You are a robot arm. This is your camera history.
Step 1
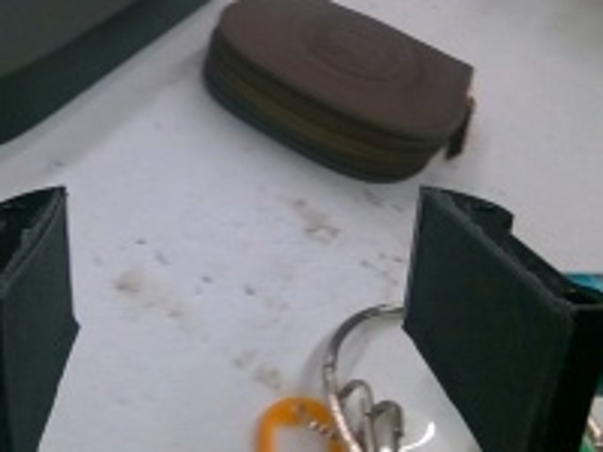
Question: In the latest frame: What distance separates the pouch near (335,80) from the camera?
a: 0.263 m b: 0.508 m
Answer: a: 0.263 m

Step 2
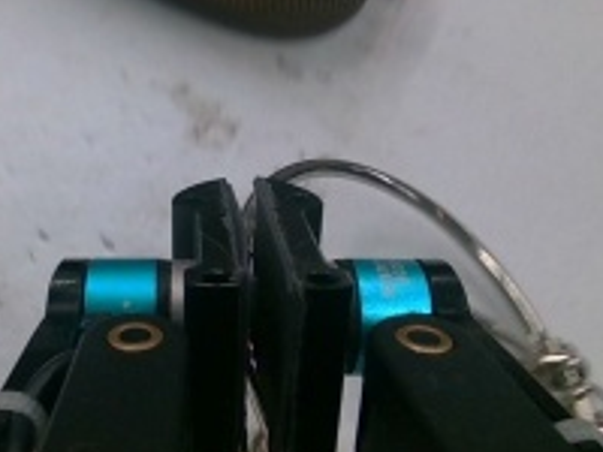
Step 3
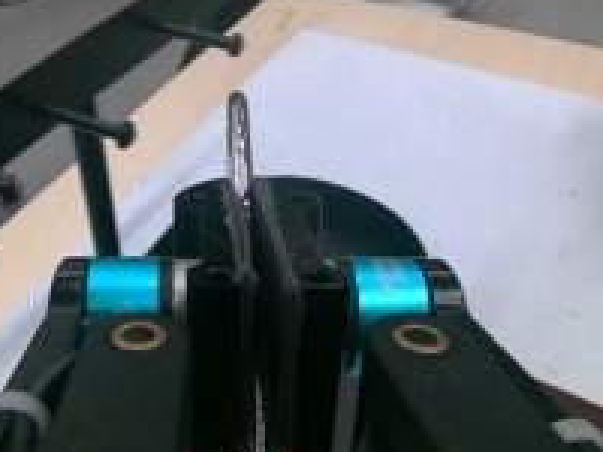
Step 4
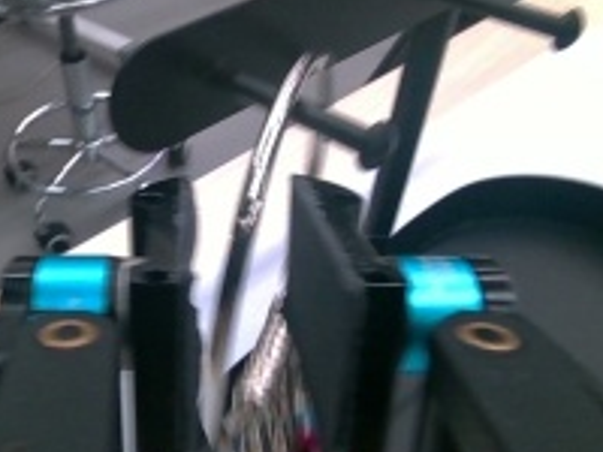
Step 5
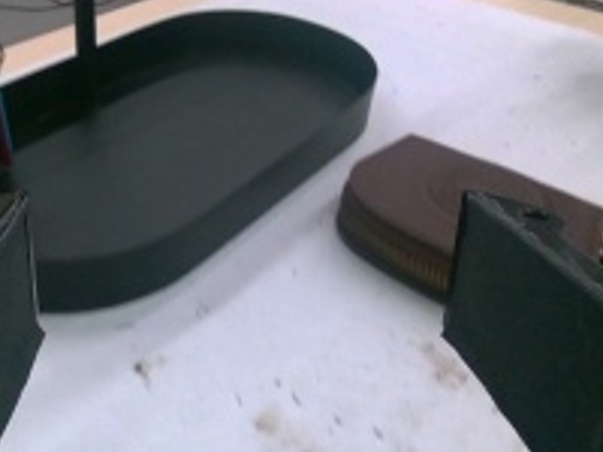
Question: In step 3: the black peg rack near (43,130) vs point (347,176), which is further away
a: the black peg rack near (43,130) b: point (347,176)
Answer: b: point (347,176)

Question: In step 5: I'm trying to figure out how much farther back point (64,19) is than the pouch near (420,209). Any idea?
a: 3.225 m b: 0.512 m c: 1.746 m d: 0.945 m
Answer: c: 1.746 m

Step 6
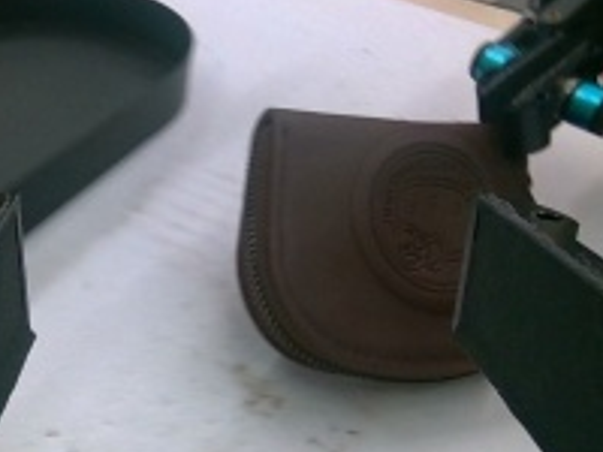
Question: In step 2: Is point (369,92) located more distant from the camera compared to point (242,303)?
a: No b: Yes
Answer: b: Yes

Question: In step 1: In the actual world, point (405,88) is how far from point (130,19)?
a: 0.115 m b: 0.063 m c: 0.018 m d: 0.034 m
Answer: a: 0.115 m

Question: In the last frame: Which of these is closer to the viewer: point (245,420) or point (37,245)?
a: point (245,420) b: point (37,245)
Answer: a: point (245,420)

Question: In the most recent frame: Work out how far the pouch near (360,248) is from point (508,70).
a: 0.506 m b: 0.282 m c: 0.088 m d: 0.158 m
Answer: c: 0.088 m

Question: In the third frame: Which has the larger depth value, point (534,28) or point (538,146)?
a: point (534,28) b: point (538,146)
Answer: a: point (534,28)

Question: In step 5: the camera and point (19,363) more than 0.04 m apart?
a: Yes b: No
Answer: a: Yes

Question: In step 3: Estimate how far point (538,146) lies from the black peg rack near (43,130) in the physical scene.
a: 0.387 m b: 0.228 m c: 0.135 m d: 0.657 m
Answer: a: 0.387 m

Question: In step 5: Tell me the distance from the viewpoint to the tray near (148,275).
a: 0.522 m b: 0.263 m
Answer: b: 0.263 m

